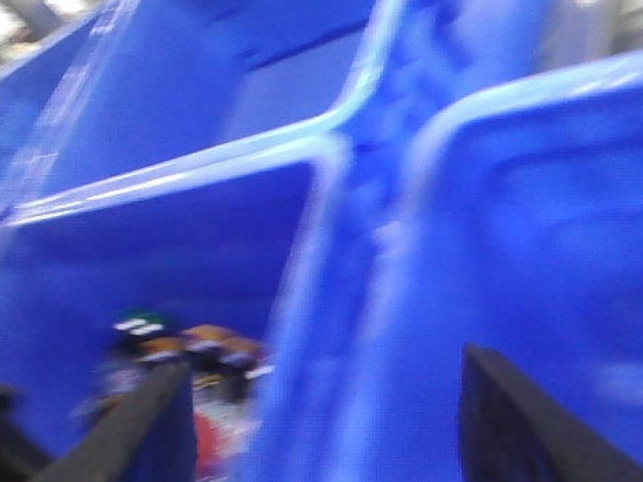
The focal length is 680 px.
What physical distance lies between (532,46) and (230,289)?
291mm

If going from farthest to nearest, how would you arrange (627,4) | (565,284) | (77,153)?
(77,153)
(627,4)
(565,284)

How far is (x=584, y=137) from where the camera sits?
262 mm

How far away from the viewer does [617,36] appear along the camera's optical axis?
1.526 feet

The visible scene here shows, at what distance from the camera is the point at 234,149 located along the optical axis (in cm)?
40.9

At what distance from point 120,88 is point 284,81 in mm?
182

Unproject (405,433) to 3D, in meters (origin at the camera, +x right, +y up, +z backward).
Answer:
(0.031, -0.070, -0.250)

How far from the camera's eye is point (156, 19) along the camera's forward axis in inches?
29.42

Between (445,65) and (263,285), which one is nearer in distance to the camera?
(445,65)

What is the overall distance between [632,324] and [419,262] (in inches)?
6.23

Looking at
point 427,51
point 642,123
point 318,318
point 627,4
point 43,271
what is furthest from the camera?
point 43,271

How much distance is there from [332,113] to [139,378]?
32.5 cm

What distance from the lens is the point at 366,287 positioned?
327mm

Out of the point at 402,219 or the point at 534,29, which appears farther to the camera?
the point at 534,29

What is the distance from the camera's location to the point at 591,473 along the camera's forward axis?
0.077 meters

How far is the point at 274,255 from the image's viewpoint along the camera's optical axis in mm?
462

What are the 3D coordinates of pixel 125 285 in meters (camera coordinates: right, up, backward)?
(-0.172, -0.039, -0.598)

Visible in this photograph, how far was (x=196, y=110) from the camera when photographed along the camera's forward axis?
780mm

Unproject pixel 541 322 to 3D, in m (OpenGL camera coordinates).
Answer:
(0.103, -0.038, -0.322)

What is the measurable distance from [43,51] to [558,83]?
73.1 centimetres

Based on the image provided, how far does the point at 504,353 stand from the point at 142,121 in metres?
0.541

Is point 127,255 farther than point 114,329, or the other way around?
point 114,329

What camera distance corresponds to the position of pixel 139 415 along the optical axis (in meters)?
0.093
